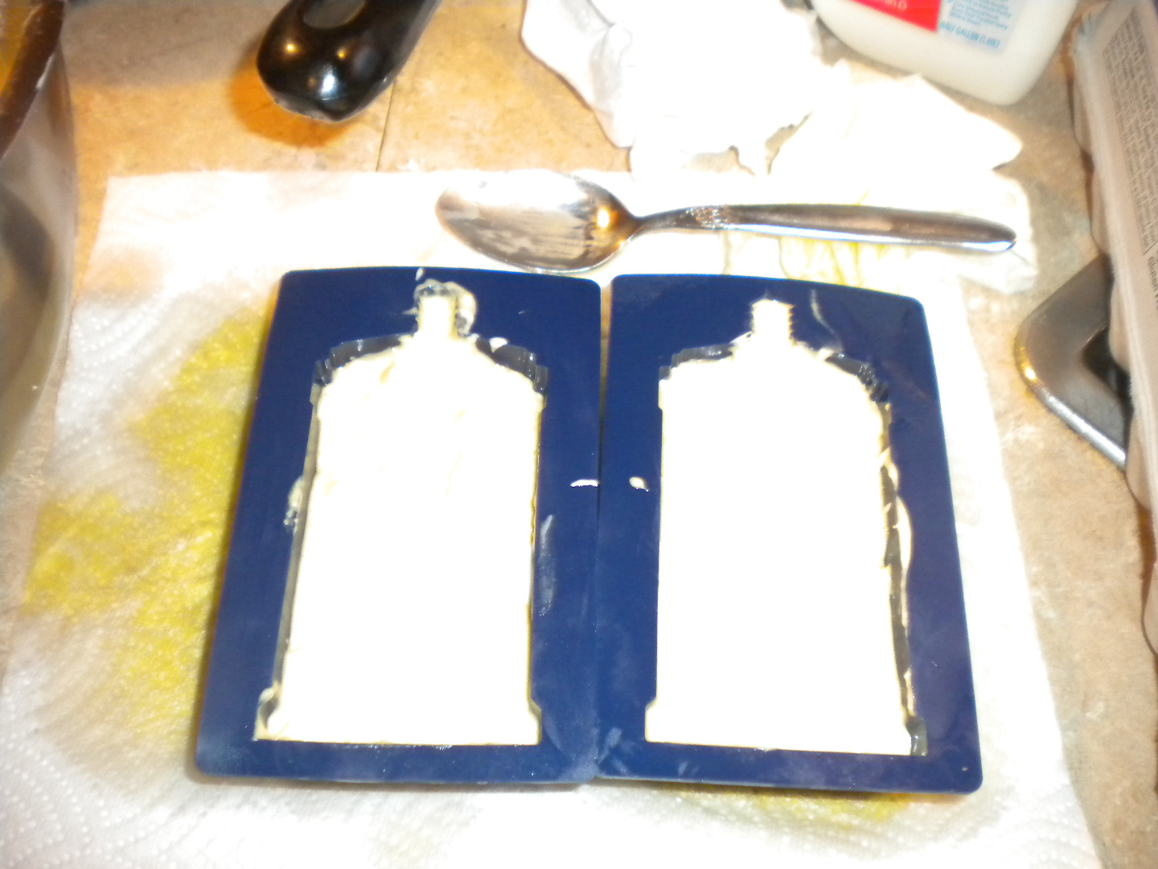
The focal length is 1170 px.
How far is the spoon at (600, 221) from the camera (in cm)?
37.6
